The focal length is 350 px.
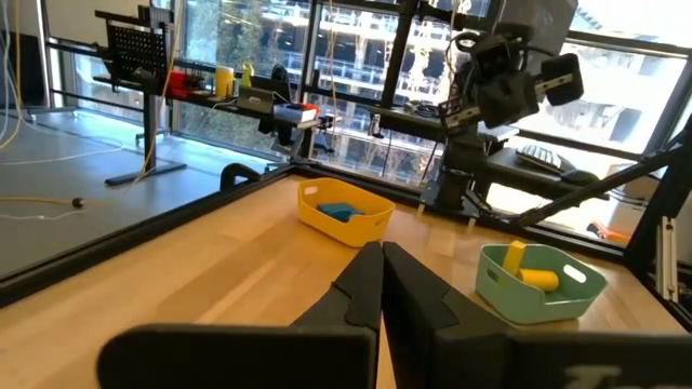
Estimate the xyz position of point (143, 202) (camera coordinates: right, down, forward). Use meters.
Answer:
(-1.447, 0.035, 2.440)

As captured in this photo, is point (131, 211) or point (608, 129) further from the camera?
point (608, 129)

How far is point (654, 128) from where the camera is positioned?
9.444ft

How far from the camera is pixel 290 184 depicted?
0.749m

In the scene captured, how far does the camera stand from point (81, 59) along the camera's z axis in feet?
11.949

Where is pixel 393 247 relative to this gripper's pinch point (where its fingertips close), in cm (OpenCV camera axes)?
(0.2, -0.5, -0.9)

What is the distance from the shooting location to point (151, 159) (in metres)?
2.913

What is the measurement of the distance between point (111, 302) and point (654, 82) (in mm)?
3813

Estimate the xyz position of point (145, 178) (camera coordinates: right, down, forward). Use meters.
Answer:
(-1.668, -0.154, 2.843)

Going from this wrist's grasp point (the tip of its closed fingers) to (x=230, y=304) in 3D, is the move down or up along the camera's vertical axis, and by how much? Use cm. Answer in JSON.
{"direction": "down", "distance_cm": 9.3}

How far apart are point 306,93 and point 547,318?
3.492m

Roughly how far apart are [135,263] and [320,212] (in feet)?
0.869

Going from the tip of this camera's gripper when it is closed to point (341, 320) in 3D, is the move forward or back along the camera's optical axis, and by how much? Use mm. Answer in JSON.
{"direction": "back", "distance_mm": 48}

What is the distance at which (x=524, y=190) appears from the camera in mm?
1026

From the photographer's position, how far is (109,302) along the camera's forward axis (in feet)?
1.107

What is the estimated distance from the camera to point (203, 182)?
300.1cm

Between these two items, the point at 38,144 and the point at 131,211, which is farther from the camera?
the point at 38,144

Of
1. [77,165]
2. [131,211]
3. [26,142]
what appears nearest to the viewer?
[131,211]

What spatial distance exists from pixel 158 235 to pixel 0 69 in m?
4.439

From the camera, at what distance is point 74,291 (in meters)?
0.344

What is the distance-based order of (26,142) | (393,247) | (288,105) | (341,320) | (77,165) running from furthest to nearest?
(26,142), (77,165), (288,105), (393,247), (341,320)

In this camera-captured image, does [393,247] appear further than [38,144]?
No

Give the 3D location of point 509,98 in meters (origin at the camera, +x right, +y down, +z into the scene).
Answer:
(0.230, -0.142, 0.499)

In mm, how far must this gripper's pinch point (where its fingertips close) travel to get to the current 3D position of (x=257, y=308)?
297

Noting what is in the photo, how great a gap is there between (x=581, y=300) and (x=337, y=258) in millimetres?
314

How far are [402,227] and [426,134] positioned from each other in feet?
1.991

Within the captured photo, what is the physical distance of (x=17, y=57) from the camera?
343.1cm
